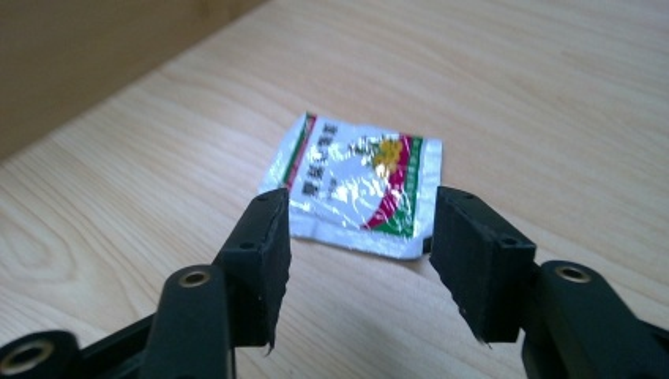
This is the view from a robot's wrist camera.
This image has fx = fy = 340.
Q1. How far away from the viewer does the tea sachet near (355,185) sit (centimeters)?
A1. about 16.1 cm

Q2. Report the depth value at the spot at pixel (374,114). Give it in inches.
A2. about 7.9 in

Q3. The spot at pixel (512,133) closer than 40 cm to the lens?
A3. yep

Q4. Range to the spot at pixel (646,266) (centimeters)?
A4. about 15.3 cm

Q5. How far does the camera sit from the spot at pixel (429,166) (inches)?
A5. about 6.7 in

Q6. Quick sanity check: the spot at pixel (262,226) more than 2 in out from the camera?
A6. yep

